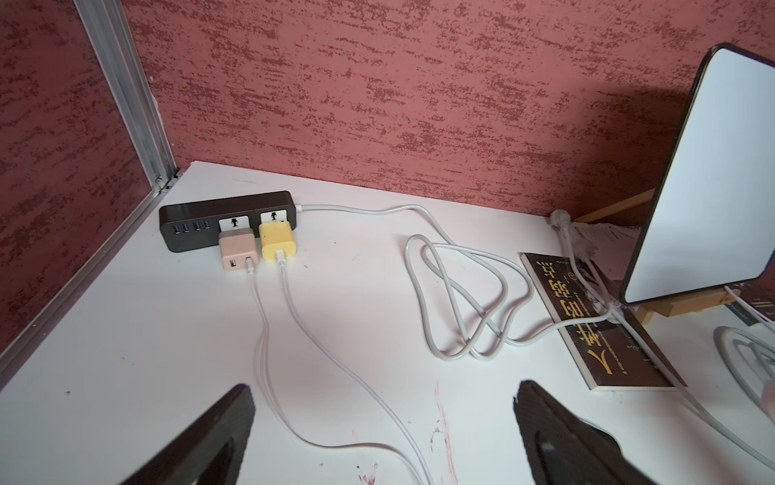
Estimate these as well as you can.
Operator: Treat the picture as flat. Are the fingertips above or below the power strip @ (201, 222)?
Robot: The fingertips appear below the power strip @ (201, 222) in the picture.
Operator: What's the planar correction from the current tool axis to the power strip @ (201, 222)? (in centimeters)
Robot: You'd move 22.7 centimeters to the left and 4.5 centimeters down.
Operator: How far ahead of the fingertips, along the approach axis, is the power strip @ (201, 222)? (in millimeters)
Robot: I'd say 247 millimeters.
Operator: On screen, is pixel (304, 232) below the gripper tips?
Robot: No.
